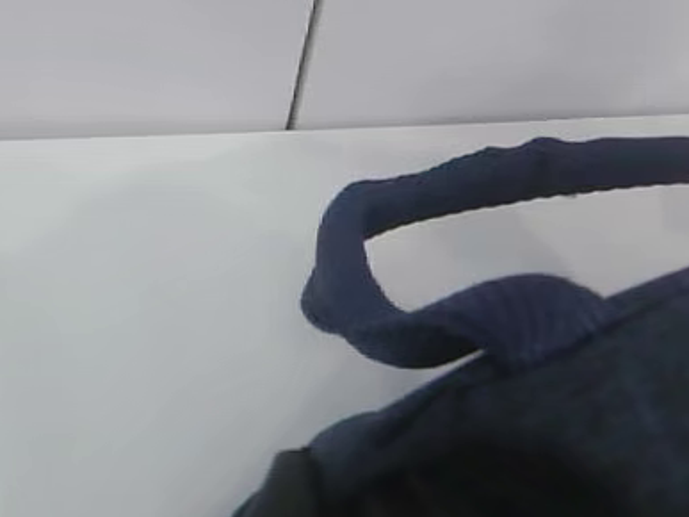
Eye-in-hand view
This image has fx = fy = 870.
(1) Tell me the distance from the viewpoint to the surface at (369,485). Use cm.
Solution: 10.4 cm
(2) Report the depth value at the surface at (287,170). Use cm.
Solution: 37.7 cm
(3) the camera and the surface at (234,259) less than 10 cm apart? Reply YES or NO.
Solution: NO
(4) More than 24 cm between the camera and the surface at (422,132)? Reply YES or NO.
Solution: YES
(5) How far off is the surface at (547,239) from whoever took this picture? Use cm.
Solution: 39.5 cm
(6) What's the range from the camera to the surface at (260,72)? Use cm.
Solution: 37.4 cm
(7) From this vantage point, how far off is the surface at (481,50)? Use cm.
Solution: 40.2 cm
